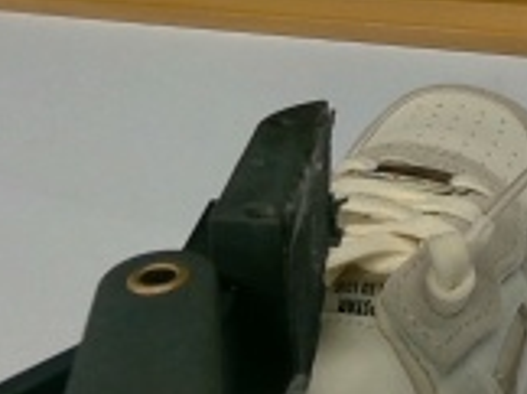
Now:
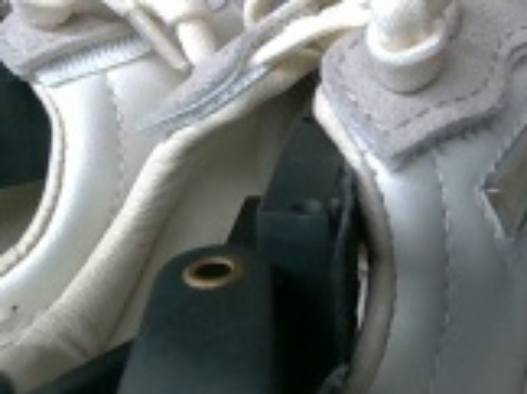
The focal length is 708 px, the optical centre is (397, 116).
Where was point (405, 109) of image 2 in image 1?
moved
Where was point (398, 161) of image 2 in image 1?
moved
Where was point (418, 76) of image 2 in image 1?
moved
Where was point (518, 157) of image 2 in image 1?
moved
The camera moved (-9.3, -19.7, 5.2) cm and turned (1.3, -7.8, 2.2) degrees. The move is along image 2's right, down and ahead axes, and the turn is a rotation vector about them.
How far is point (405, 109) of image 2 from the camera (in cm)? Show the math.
Match in image 1: it moved, so can't triangulate
Estimated depth ≈ 8.7 cm
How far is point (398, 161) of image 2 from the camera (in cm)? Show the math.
Match in image 1: it moved, so can't triangulate
Estimated depth ≈ 8.3 cm
